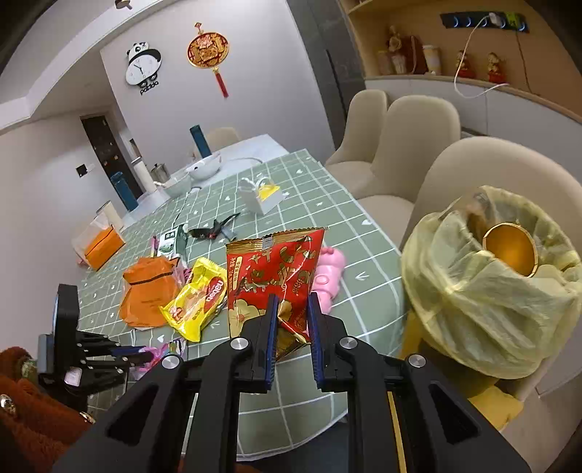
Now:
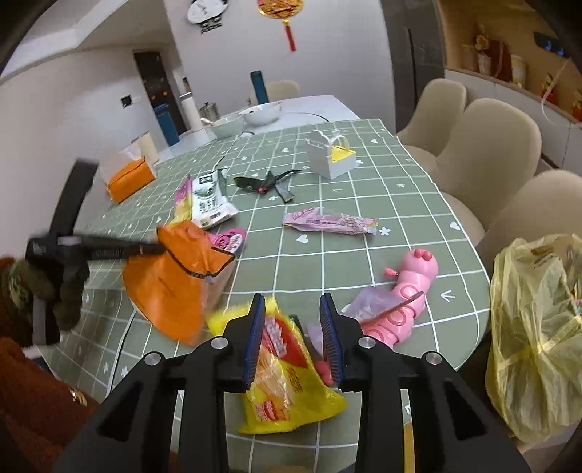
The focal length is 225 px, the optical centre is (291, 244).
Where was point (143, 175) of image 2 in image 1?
[114, 241]
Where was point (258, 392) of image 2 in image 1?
hidden
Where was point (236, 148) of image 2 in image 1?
[189, 204]
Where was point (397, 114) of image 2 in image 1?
[332, 134]
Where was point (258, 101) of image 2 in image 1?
[201, 154]
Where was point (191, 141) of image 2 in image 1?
[149, 204]
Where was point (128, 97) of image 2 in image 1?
[83, 166]
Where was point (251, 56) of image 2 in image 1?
[189, 108]
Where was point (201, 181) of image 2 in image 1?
[166, 237]
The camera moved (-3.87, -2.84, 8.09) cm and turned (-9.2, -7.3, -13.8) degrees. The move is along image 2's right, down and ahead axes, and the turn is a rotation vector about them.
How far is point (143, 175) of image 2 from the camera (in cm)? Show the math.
In image 1: (114, 241)
Lens distortion: too large to triangulate
Depth by eye ≈ 54.8 cm
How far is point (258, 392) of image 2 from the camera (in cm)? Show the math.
In image 1: hidden, so can't triangulate
Depth by eye ≈ 14.0 cm
